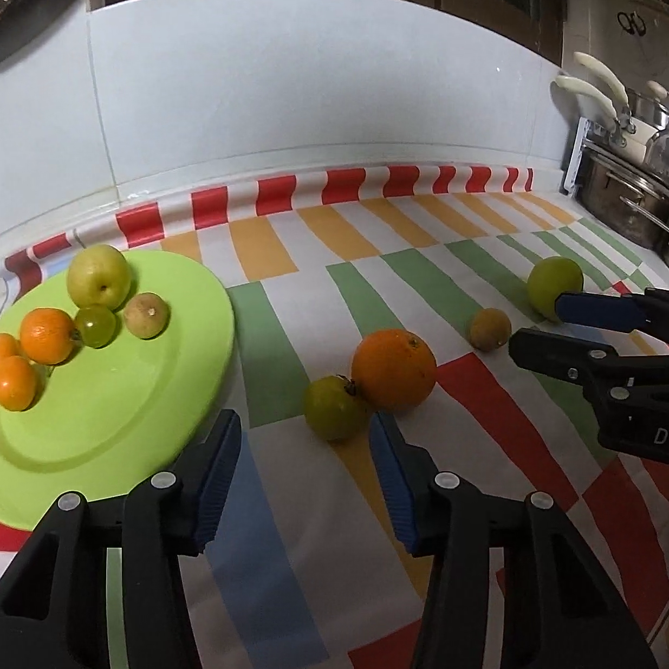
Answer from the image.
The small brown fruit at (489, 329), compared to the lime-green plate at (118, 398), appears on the right side in the image.
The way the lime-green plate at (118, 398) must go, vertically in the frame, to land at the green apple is up.
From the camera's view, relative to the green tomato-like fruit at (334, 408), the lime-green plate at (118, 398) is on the left.
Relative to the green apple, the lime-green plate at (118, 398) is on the left in the image.
